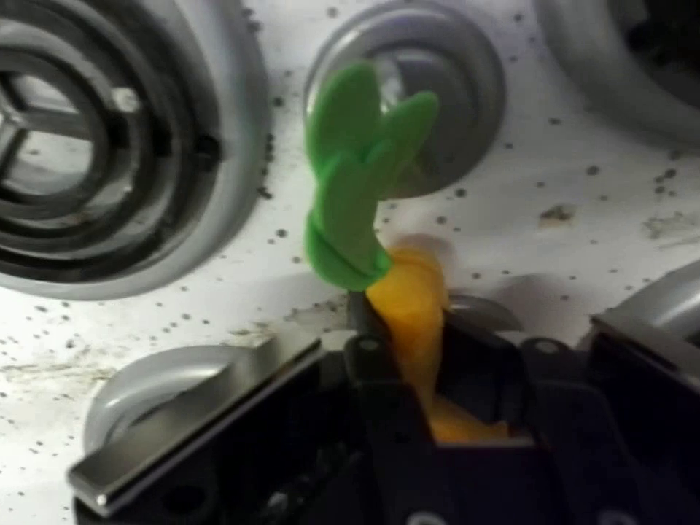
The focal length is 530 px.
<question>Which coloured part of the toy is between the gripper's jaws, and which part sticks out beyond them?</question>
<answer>The orange part is between the jaws, and the green part sticks out beyond them.</answer>
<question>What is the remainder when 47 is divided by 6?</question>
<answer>The remainder is 5.</answer>
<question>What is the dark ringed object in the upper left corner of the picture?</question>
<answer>A stove burner coil</answer>
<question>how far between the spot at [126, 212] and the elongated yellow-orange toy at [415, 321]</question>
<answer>9.3 centimetres.</answer>
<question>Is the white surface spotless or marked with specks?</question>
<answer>Marked with specks</answer>
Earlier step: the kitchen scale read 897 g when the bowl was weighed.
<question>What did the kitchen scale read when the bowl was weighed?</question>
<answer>897 g</answer>
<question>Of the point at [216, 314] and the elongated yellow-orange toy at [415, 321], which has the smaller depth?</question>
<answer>The elongated yellow-orange toy.</answer>
